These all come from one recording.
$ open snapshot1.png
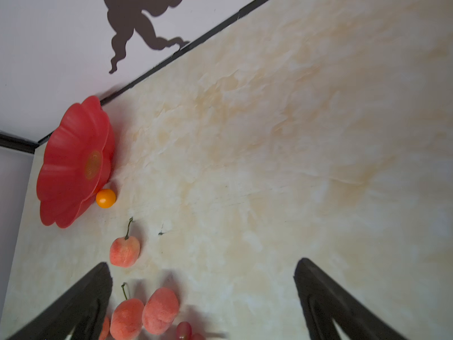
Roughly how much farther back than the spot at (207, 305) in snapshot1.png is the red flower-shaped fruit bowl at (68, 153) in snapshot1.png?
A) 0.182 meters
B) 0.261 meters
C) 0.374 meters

A

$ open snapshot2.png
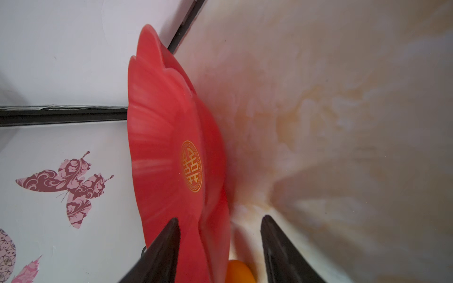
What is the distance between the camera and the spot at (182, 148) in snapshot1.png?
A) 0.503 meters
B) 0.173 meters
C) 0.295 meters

C

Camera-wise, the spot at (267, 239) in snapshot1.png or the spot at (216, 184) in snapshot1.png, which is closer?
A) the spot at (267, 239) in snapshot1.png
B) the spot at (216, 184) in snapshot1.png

A

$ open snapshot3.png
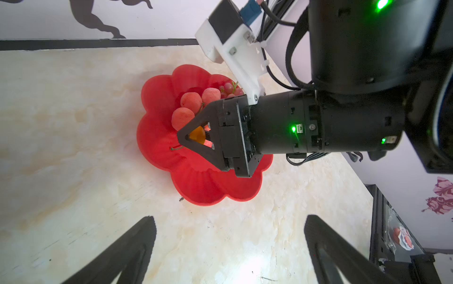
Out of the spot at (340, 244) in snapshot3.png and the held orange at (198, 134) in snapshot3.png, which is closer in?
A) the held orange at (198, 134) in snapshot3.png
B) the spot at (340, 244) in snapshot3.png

B

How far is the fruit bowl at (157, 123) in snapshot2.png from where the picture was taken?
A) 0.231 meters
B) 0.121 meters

A

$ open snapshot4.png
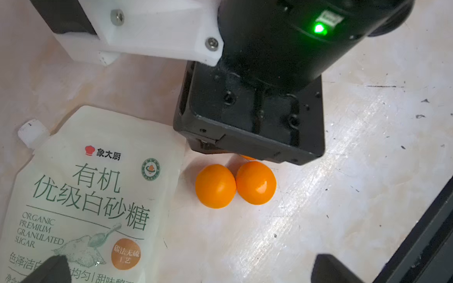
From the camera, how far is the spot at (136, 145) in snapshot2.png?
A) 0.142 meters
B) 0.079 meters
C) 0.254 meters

C

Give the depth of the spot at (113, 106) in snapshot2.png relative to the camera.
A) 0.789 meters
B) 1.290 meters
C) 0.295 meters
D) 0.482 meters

D

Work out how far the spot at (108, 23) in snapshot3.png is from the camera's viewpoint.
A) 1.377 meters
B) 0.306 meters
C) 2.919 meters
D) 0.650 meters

B

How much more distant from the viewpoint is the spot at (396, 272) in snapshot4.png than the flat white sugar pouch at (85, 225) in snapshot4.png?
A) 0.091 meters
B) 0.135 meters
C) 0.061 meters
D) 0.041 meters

D

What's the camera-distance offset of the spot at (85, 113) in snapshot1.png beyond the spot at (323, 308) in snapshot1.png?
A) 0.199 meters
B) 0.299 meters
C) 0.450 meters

B

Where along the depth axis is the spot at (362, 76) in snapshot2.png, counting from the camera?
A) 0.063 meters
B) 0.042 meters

A

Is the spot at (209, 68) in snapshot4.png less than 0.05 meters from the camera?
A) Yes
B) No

B

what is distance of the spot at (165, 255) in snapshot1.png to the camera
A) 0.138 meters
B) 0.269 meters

B

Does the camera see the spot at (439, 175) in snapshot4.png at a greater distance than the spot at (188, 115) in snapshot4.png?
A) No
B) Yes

B

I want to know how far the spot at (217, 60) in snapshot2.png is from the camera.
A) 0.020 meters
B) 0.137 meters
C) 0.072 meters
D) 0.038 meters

B

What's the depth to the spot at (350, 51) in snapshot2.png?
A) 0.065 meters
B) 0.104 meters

A

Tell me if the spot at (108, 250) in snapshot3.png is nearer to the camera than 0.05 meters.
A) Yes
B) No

B

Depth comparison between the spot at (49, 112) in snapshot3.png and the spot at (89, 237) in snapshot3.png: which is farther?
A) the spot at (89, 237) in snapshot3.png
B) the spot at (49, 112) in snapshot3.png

B

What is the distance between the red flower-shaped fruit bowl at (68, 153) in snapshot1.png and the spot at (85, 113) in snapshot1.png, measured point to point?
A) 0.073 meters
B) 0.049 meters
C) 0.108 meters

C

